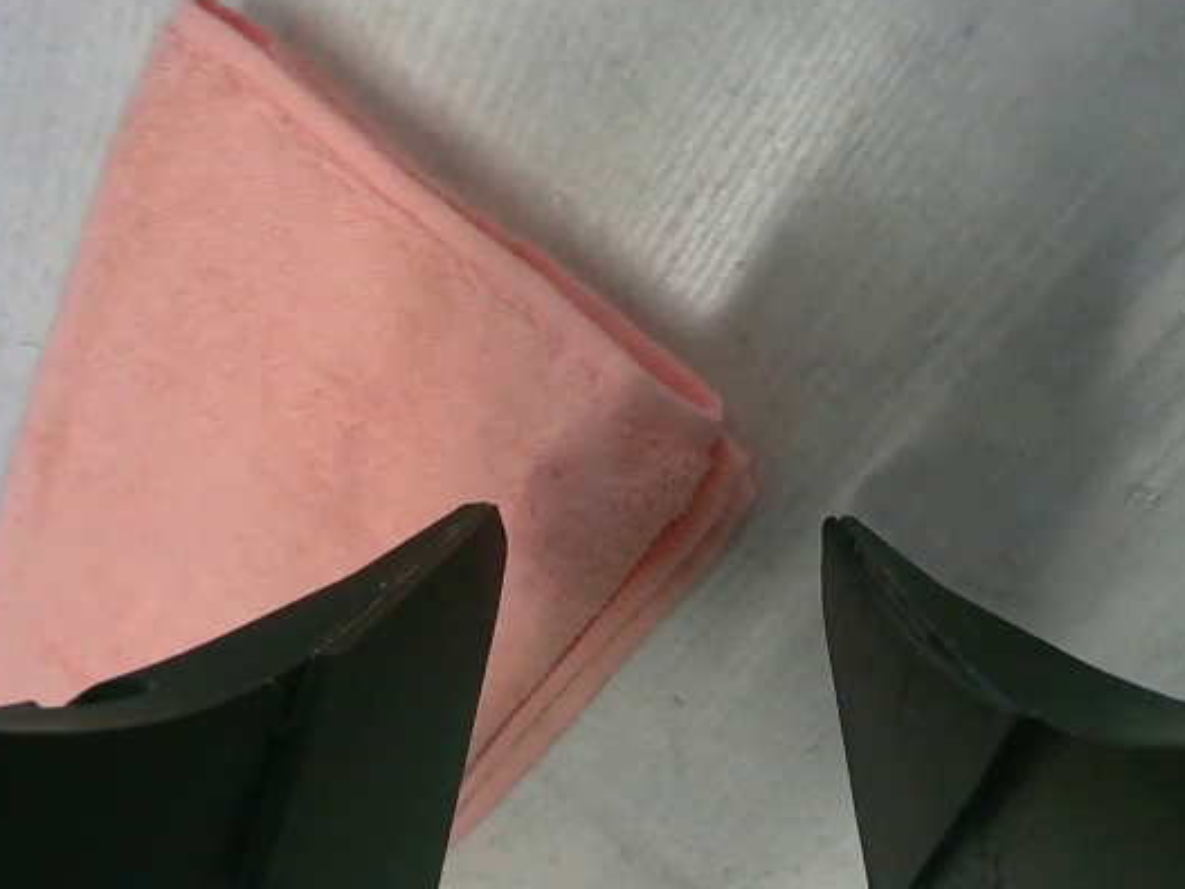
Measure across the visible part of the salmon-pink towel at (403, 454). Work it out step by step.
Actual size ≈ 14.6 cm
Opposite edges: (49, 339), (712, 555)
Size in the image = √((712 − 49)² + (555 − 339)²) = 697 px
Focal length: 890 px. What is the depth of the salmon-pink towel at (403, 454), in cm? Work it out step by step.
Distance from the camera = focal length × actual size ÷ size in the image = 890 × 14.6 ÷ 697 = 18.6 cm
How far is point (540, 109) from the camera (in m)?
0.152
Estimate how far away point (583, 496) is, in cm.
16.0
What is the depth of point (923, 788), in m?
0.085
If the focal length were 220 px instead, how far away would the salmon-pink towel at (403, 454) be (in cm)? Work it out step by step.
Distance from the camera = focal length × actual size ÷ size in the image = 220 × 14.6 ÷ 697 = 4.6 cm
